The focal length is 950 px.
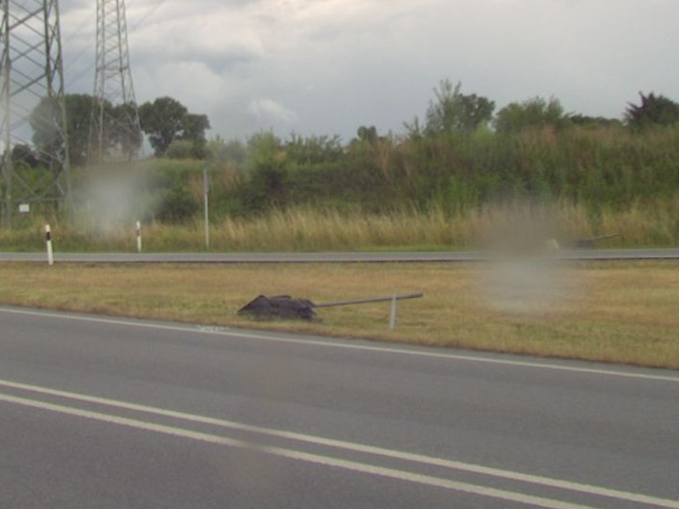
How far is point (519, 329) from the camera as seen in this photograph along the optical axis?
1263 cm

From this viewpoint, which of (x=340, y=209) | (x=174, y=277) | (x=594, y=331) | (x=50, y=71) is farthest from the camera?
(x=50, y=71)

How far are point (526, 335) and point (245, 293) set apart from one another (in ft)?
21.2

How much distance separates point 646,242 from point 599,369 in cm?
2602

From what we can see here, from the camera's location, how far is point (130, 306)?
50.5ft

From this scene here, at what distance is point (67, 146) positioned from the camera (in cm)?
4210

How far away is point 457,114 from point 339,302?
201 ft

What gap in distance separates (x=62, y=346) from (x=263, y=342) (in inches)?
90.2

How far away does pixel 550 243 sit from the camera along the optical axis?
32291mm

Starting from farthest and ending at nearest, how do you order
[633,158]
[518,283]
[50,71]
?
[50,71], [633,158], [518,283]

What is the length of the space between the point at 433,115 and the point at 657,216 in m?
40.3

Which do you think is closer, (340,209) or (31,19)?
(340,209)

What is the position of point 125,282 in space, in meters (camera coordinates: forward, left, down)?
(20.59, 4.73, 0.61)

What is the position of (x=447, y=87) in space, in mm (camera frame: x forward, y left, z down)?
(75866, -8172, -12739)

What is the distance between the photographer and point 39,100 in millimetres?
43882

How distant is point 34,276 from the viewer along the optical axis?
22.9 meters

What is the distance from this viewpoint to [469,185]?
128 ft

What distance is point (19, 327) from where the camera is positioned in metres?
12.4

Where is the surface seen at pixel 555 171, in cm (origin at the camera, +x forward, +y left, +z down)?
(3976, -848, -325)

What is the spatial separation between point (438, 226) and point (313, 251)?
17.1ft

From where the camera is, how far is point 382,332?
40.6 feet

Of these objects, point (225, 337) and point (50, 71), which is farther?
point (50, 71)

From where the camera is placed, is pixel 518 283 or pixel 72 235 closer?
pixel 518 283
